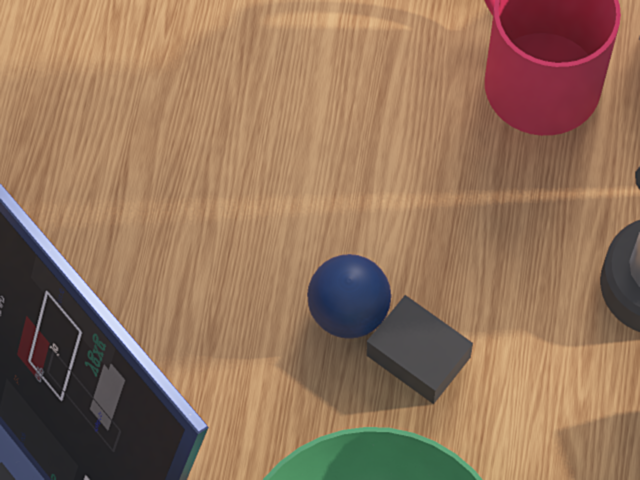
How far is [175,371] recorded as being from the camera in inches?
48.34

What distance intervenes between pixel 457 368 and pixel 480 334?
3.8cm

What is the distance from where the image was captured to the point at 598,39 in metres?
1.282

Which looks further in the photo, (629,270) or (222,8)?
(222,8)

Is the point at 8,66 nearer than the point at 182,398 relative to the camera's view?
No

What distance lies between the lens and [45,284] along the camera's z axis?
1064 millimetres

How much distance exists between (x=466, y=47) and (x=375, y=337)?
24.8 centimetres

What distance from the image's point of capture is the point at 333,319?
1195 millimetres

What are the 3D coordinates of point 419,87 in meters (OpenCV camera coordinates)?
(0.072, -0.111, 1.311)

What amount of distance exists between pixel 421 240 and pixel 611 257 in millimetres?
134

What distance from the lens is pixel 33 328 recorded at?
110.2 cm

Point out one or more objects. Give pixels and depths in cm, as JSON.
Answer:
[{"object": "ball", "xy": [349, 296], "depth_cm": 118.8}]

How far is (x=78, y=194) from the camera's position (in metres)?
1.282

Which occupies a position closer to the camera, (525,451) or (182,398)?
(182,398)

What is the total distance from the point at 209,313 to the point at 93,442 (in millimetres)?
168

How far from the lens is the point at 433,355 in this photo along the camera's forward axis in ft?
3.931

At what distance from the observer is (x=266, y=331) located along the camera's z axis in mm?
1238

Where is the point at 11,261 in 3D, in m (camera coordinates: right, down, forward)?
(-0.185, 0.013, 1.085)
